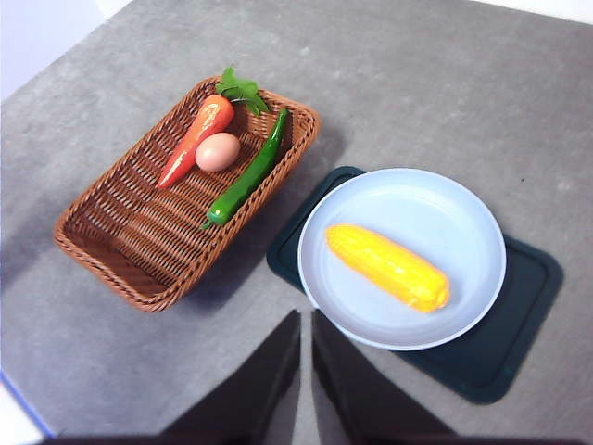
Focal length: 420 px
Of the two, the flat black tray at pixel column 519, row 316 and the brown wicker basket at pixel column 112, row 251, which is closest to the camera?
The flat black tray.
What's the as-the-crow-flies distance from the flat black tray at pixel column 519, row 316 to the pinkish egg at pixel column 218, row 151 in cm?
36.8 cm.
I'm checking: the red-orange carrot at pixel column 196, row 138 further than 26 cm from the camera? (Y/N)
Y.
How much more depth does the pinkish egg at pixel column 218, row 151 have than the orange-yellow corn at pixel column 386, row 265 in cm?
11.7 cm.
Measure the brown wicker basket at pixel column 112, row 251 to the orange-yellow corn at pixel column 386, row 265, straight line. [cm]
31.9 cm.
